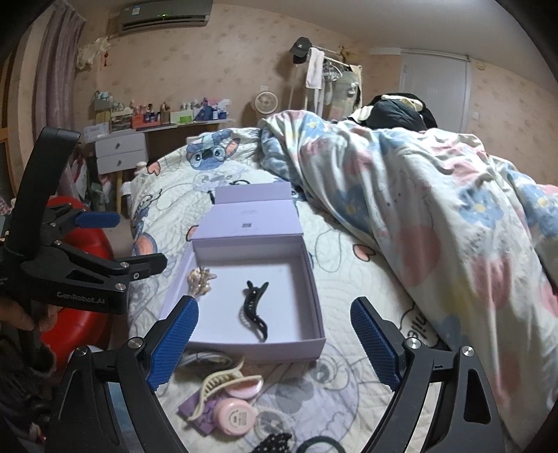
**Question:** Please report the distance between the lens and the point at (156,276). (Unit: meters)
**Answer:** Approximately 0.366 meters

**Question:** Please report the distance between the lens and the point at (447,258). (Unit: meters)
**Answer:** Approximately 0.268 meters

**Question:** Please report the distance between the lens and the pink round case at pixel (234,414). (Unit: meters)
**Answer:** Approximately 0.177 meters

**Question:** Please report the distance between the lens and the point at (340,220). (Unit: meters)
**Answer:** Approximately 0.520 meters

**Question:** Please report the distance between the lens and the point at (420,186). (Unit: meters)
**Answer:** Approximately 0.335 meters

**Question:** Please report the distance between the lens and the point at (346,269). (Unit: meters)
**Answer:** Approximately 0.403 meters

